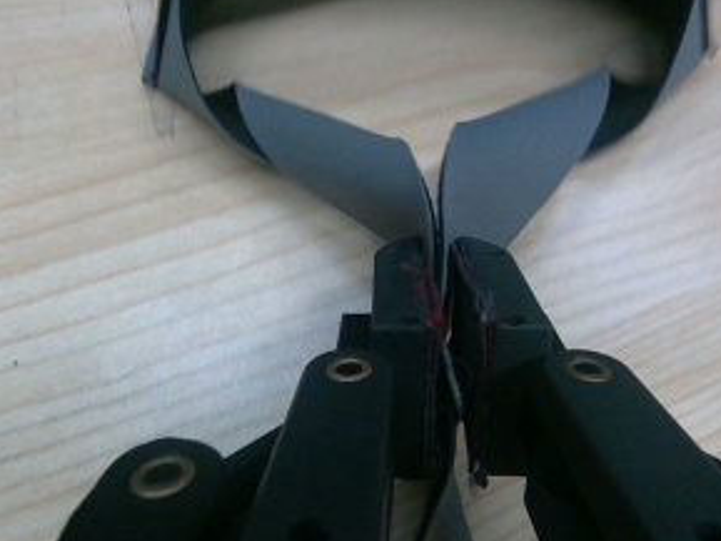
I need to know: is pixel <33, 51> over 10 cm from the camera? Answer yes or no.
yes
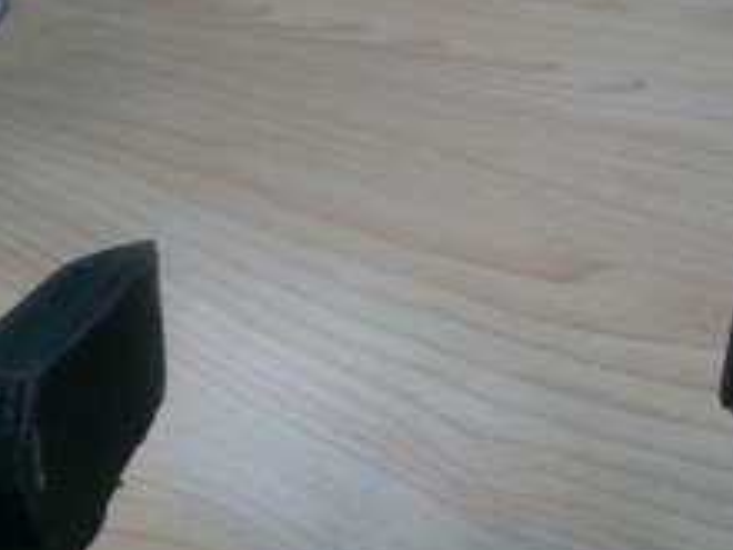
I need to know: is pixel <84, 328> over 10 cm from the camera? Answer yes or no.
no
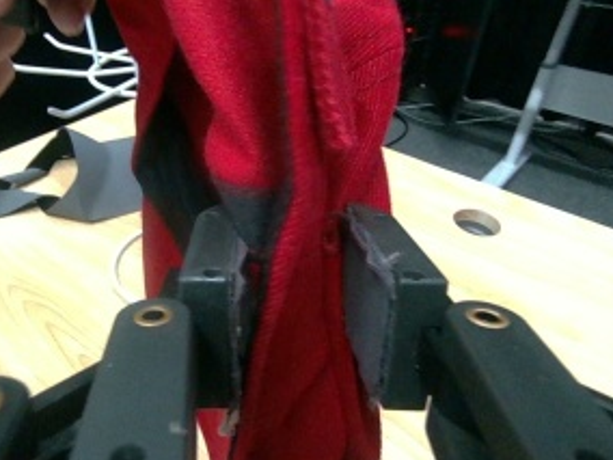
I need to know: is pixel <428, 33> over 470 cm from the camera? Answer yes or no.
no
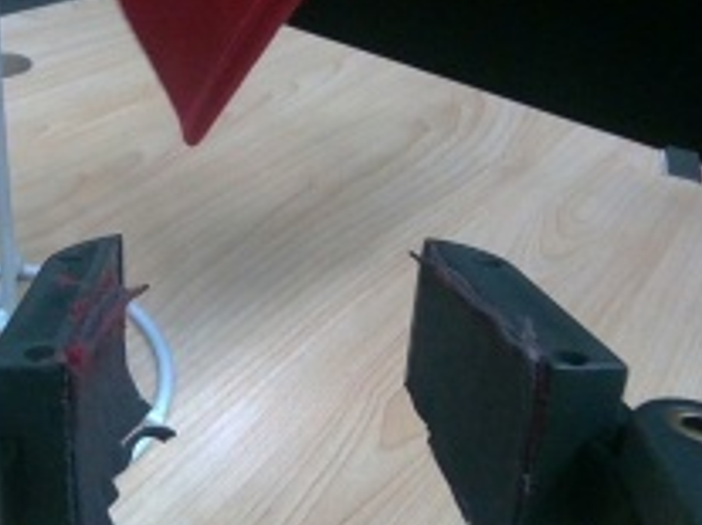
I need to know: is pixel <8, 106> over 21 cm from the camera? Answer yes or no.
yes
